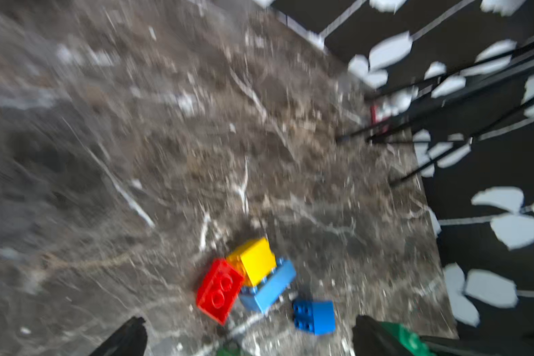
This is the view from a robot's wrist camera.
required lateral move for the small blue brick seen at (257, 298): right
fingertip approach offset of the small blue brick seen at (257, 298) (inches): 4
finger-to-yellow brick seen at (252, 260) gap (inches): 6
